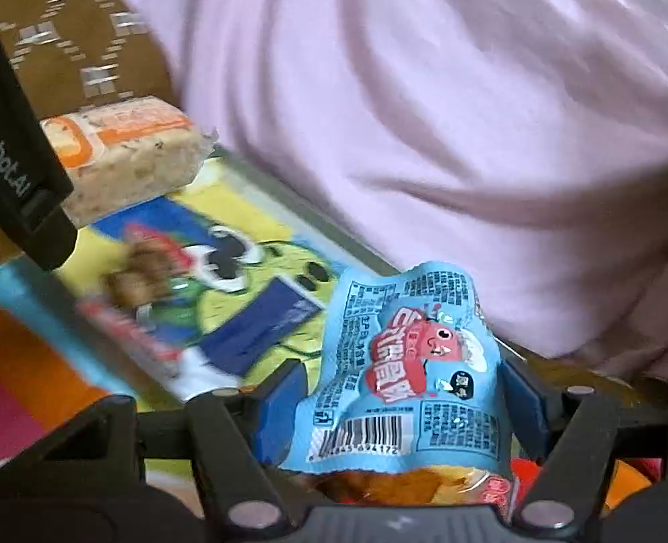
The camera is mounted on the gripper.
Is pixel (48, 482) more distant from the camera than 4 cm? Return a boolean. true
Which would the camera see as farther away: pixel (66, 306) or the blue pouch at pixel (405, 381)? pixel (66, 306)
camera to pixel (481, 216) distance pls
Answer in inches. 18.6 in
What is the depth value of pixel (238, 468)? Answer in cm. 7.0 cm
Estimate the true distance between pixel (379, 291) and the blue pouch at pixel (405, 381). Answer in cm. 4.2 cm
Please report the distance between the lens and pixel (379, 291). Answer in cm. 16.1 cm
